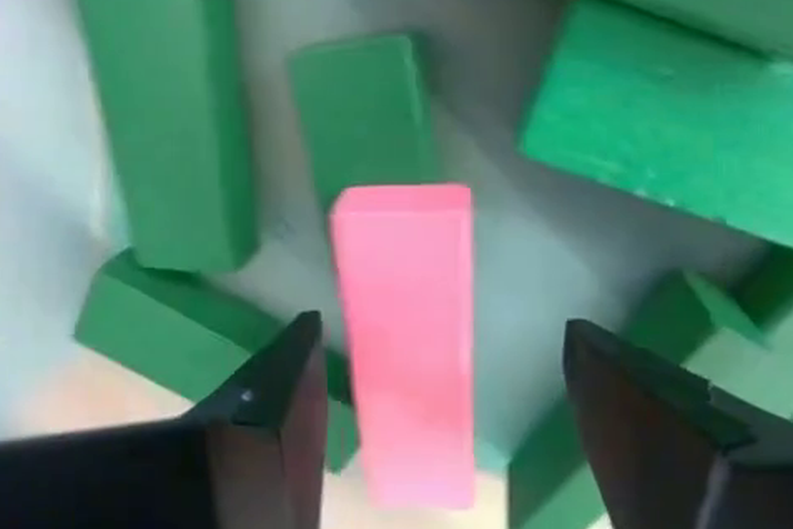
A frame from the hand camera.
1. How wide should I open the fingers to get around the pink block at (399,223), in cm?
Approximately 2.3 centimeters.
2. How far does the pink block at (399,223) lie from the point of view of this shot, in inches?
Approximately 3.7 inches.
